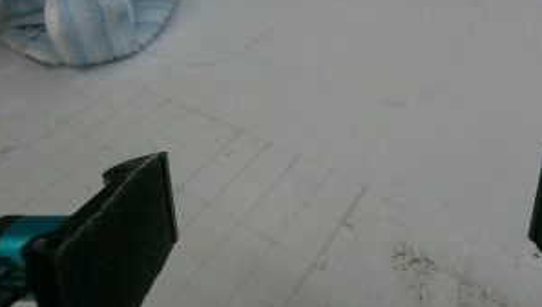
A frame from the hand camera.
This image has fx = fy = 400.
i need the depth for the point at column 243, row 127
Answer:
about 226 mm
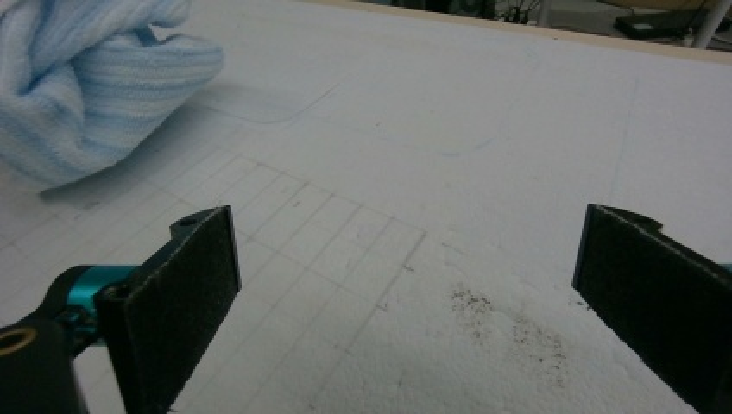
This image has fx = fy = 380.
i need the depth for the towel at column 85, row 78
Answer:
about 210 mm
